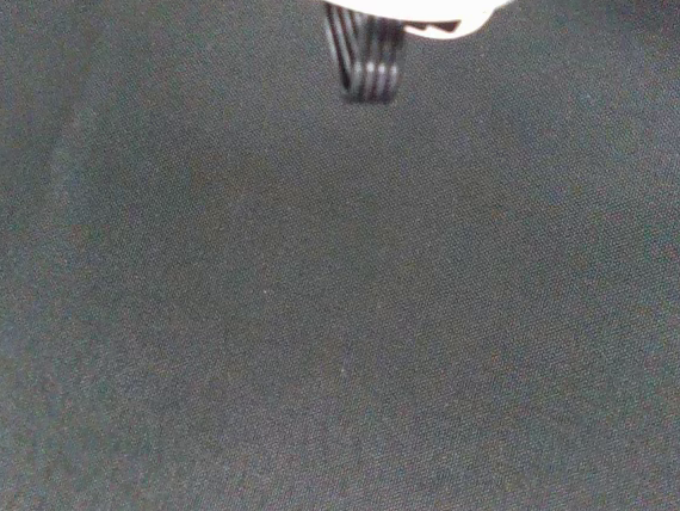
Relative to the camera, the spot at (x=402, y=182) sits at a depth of 205 mm.
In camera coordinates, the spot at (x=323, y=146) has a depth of 208 mm.
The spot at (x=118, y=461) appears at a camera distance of 201 mm.
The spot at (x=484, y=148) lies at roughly 204 mm from the camera.
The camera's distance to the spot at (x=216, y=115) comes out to 212 mm.
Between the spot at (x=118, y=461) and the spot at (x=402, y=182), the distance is 110 mm.
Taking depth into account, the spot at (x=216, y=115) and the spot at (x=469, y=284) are 87 mm apart.
